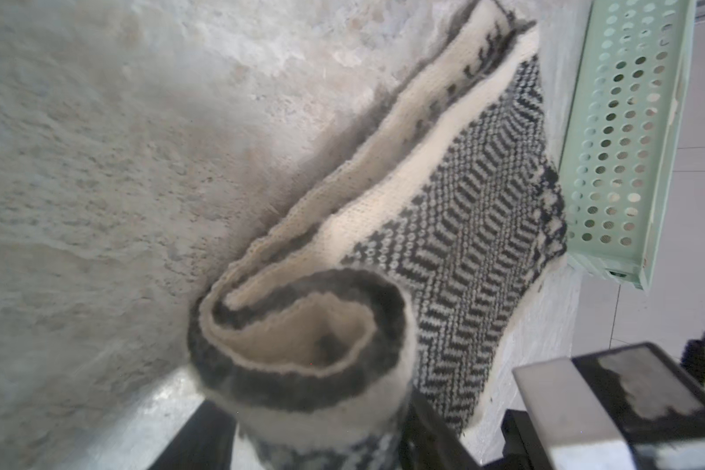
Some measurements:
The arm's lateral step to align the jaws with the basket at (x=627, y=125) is 33.9 cm right.
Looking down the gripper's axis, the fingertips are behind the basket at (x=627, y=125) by 26.6 cm.
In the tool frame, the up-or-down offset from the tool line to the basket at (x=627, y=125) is 2.4 cm up.
